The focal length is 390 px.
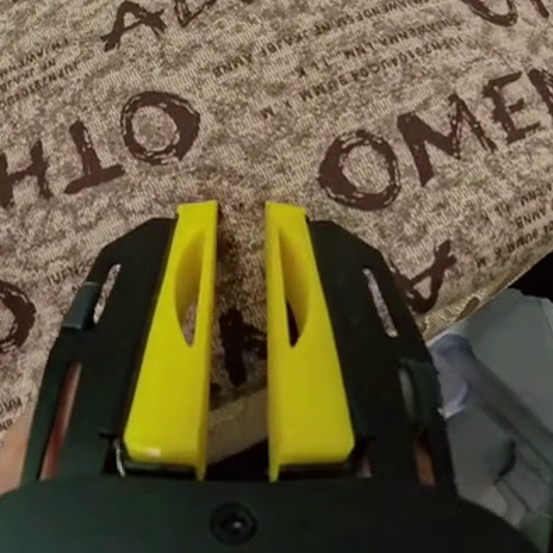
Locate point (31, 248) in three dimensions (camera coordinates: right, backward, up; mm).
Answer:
(-156, -222, 14)

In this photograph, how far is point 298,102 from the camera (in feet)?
0.738

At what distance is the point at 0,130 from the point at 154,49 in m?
0.123

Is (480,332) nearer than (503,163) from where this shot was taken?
No

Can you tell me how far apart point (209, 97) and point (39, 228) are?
0.138 meters

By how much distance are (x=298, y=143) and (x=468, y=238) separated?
11.7 cm

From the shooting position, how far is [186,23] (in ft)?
0.730

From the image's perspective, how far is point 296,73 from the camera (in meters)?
0.225

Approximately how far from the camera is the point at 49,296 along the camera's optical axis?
22.4cm

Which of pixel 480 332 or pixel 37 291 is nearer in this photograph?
pixel 37 291

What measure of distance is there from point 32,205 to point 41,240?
24mm

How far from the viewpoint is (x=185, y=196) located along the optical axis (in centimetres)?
22.4

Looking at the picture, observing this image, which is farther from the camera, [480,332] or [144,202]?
[480,332]

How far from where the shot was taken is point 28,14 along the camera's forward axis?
0.216 m

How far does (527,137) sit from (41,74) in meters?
0.336

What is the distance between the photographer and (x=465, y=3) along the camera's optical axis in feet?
0.750

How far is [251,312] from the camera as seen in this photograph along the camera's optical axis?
22.4 centimetres

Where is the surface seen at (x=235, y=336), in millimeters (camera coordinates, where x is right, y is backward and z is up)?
(-23, -224, -34)

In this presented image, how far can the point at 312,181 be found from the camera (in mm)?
225

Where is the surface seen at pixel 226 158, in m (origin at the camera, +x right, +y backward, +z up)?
(-0.029, -0.225, 0.069)

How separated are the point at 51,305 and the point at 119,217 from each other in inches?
2.86
